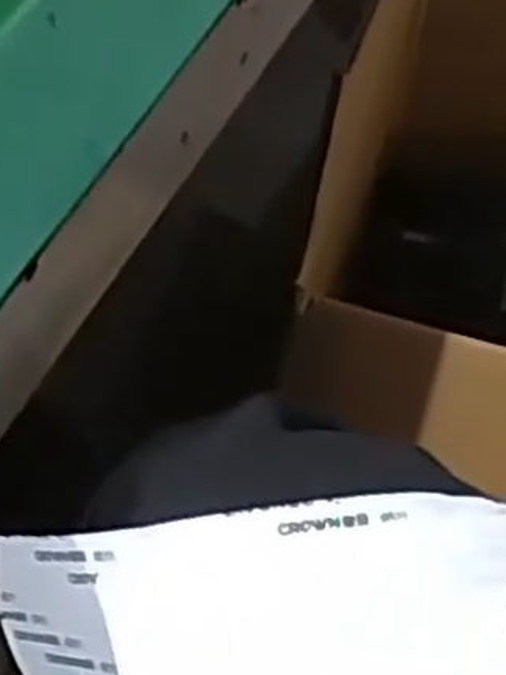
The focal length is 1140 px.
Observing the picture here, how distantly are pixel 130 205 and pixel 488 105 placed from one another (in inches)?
26.35

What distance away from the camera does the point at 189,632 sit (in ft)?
0.823

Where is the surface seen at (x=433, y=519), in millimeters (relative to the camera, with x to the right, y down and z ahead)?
(44, 45, 279)

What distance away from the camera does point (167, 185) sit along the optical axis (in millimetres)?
360

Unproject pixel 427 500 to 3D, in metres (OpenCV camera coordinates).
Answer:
(0.043, 0.040, 0.281)

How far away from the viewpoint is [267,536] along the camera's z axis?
0.879 ft

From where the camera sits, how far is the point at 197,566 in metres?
0.261

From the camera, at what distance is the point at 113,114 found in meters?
0.326

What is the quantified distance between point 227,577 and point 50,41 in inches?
6.80

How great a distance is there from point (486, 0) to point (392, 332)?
1.061 ft

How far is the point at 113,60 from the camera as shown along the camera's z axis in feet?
1.109

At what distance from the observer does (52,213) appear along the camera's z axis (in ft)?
1.013

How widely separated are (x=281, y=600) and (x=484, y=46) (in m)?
0.732

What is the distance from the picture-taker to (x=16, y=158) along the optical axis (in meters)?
0.318

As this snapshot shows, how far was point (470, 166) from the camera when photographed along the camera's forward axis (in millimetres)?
1014

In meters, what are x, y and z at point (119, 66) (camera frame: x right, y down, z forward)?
(-0.040, -0.080, 0.338)

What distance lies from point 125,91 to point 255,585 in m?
0.153

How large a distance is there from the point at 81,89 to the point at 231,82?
7.5 centimetres
